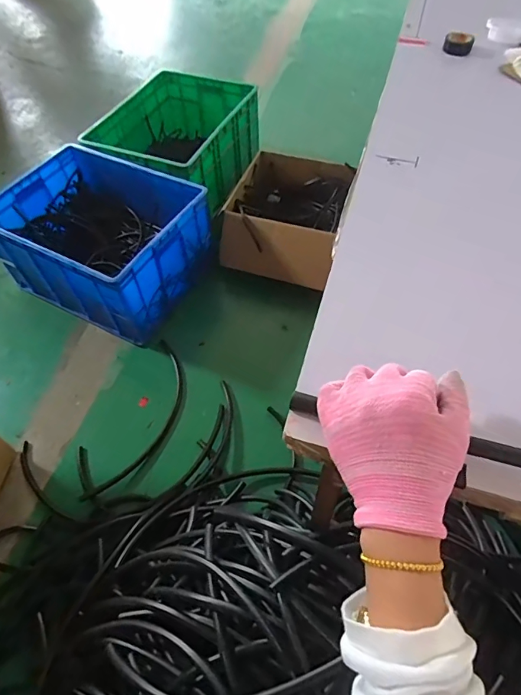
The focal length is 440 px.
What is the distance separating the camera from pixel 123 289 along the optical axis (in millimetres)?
1065

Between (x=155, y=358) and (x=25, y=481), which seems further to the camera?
(x=155, y=358)

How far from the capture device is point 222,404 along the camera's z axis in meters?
1.10

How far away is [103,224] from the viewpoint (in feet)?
4.47

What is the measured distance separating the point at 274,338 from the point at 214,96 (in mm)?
1002

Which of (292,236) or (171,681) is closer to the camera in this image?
(171,681)

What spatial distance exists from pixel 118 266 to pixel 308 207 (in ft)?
2.07

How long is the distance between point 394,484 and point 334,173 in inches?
50.11

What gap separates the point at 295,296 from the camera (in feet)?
4.14

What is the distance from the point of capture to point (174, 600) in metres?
0.63

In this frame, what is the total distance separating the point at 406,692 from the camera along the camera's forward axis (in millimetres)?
245

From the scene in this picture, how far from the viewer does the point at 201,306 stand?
4.083 feet

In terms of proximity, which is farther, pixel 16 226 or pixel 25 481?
pixel 16 226

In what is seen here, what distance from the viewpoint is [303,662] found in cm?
51.4

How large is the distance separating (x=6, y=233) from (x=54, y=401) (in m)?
0.44

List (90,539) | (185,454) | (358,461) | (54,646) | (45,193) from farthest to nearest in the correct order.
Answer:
1. (45,193)
2. (185,454)
3. (90,539)
4. (54,646)
5. (358,461)

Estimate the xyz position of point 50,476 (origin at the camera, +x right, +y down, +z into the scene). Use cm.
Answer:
(-48.6, 29.7, 101.8)

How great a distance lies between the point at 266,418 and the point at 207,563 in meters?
0.47

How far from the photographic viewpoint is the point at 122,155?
1320mm

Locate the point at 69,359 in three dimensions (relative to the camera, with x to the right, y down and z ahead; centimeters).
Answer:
(-53.0, 3.4, 122.5)

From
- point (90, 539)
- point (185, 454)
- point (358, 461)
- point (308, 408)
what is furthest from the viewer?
point (185, 454)

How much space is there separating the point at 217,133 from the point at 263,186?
0.21 m

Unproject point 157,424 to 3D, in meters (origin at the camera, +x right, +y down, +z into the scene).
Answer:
(-0.255, 0.191, 1.089)
